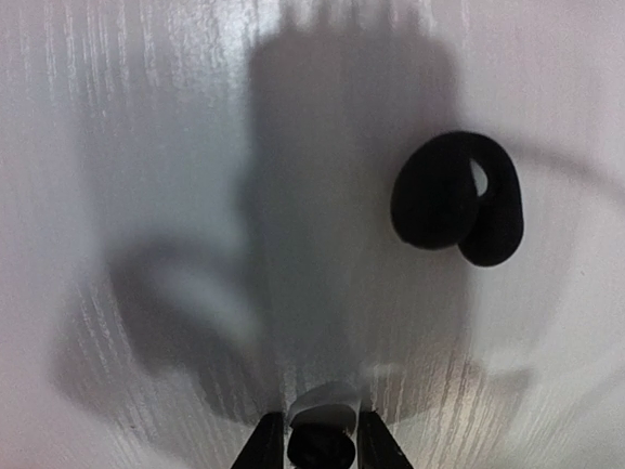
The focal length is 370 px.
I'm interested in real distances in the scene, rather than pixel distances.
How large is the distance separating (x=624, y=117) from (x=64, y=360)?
0.504 ft

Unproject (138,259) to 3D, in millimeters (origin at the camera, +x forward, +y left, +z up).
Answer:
(70, 36, -5)

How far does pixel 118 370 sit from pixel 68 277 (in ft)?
0.092

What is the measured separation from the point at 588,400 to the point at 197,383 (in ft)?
0.442

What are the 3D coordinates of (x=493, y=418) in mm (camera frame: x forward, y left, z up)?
(97, -57, -58)

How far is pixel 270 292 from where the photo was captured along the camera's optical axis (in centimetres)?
7.4

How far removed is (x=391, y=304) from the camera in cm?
7.7

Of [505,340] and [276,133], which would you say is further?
[505,340]

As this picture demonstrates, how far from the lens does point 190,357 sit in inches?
3.16

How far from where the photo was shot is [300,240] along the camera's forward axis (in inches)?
2.74

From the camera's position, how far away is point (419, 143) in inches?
2.48

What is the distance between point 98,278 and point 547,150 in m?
0.099

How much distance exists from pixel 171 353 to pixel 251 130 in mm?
54

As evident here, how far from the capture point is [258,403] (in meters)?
0.087

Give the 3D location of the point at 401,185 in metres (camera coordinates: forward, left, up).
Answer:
(0.063, -0.015, 0.008)

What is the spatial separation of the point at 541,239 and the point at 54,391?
138mm

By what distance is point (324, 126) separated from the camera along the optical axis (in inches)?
2.42

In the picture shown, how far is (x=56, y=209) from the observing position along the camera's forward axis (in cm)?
6.5

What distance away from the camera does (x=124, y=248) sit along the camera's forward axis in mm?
69

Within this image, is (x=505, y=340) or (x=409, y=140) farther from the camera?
(x=505, y=340)

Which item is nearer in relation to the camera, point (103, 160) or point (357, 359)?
point (103, 160)
